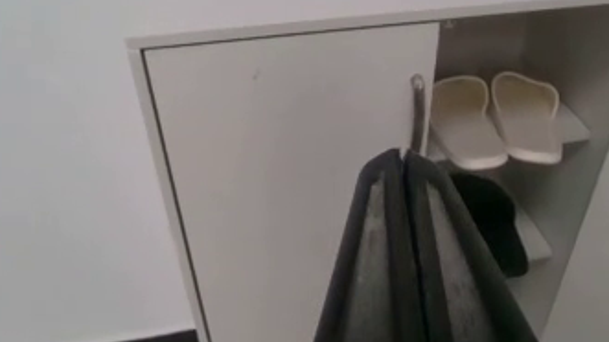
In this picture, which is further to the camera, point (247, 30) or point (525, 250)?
point (525, 250)

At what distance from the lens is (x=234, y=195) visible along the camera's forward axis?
1.794 feet

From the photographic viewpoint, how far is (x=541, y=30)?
78.1 centimetres

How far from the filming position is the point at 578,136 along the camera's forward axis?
0.695 m

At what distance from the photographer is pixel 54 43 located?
2.384 feet

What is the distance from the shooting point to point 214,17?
18.42 inches

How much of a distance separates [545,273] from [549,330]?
0.081m

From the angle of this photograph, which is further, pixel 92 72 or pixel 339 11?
pixel 92 72

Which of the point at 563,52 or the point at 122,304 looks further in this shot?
the point at 122,304

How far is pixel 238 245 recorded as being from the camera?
1.923ft

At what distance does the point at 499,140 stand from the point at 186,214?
1.156ft

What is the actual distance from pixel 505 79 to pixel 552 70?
0.100 metres

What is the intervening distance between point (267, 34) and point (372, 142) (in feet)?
0.479

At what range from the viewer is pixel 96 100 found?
0.776m

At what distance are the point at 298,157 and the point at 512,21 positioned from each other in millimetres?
444

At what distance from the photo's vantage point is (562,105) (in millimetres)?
742

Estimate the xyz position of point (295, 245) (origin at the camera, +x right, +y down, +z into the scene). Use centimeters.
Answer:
(-0.8, 7.5, 60.7)

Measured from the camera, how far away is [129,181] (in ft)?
2.813

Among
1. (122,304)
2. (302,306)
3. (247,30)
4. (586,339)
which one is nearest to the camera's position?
(247,30)

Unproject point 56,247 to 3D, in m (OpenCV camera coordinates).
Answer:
(-0.362, 0.113, 0.908)

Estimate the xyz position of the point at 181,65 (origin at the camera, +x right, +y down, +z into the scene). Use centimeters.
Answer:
(-9.1, -7.8, 46.2)

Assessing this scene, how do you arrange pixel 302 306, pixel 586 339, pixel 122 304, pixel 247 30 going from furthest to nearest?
1. pixel 122 304
2. pixel 586 339
3. pixel 302 306
4. pixel 247 30

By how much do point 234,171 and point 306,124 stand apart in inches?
2.96
